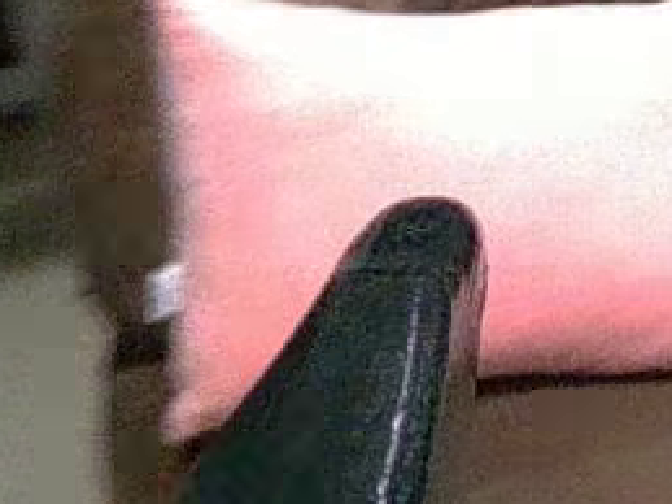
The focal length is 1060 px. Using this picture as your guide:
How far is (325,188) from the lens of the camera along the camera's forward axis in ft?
2.10

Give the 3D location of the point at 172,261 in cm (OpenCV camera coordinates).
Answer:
(-9.7, 0.4, 68.0)

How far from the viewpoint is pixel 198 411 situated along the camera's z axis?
65.9cm

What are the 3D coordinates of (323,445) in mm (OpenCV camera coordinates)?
(-1, 11, 67)

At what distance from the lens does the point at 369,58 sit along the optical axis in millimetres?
665

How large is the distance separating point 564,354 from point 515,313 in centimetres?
4.5

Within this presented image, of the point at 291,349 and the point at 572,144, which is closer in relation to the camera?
the point at 291,349

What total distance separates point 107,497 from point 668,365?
0.37 m

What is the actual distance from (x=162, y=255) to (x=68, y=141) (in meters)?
0.10

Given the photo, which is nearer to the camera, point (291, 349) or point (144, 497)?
point (291, 349)

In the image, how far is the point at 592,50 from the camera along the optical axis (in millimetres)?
687

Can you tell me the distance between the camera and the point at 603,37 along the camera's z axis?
0.69 metres

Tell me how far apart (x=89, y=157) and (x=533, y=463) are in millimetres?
333

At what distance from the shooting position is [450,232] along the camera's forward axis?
0.09m

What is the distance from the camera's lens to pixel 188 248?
0.65 m

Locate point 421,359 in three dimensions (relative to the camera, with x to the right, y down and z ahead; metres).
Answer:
(0.006, 0.007, 0.072)

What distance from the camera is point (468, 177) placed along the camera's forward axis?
2.119ft

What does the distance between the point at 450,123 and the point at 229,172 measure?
0.444ft

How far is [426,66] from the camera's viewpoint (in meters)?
0.67

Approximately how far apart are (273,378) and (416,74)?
0.60 meters
